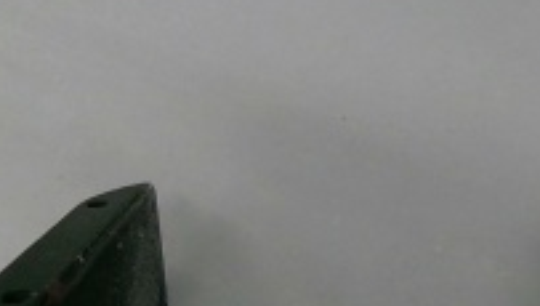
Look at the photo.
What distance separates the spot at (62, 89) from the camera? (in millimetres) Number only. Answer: 129
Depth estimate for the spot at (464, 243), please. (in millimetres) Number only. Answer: 104
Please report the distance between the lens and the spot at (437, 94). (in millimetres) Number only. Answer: 121
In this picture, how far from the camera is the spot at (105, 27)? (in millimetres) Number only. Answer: 136
